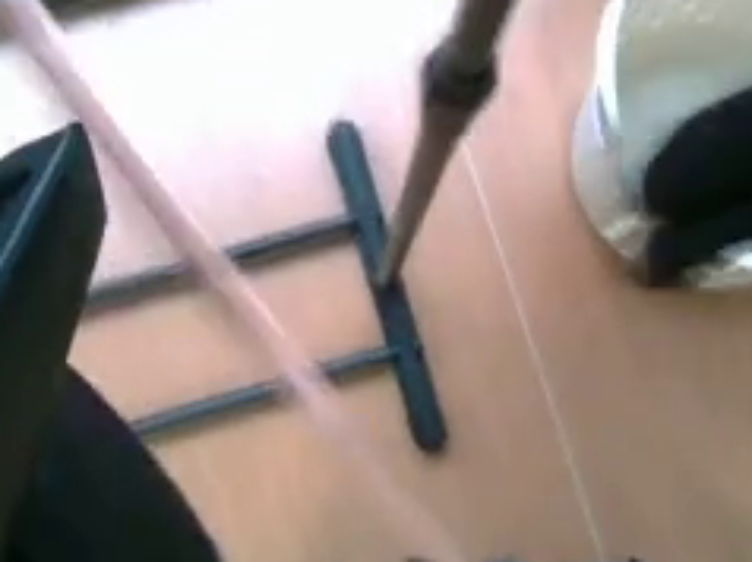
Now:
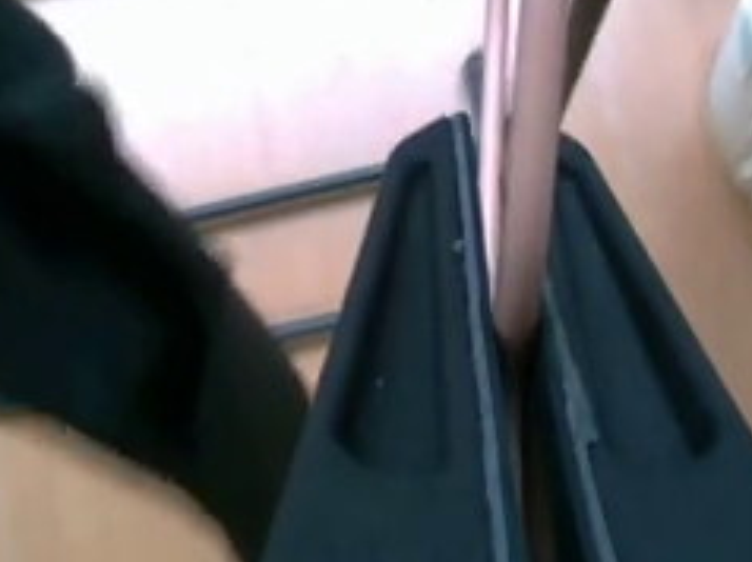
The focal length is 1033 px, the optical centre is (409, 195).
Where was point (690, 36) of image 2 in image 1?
[553, 91]
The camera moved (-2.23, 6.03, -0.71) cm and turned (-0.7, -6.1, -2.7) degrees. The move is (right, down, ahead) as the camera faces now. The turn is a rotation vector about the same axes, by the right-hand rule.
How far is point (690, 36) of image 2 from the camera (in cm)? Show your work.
Match in image 1: (553, 91)
Lens distortion: small
Without the rotation = (553, 91) rotated by (0.7, 6.1, 2.7) degrees = (673, 86)
Parallax in y = 86 − 36 = 50 px
Pixels from centre = 86 − 195 = -109 px
Depth = (focal length × move down − pixels from centre × move ahead) / parallax = (1033 × 6.03 − (-109) × (-0.71)) / 50 = (6228.99 − 77.39) / 50 = 6151.6 / 50 = 123.0 cm
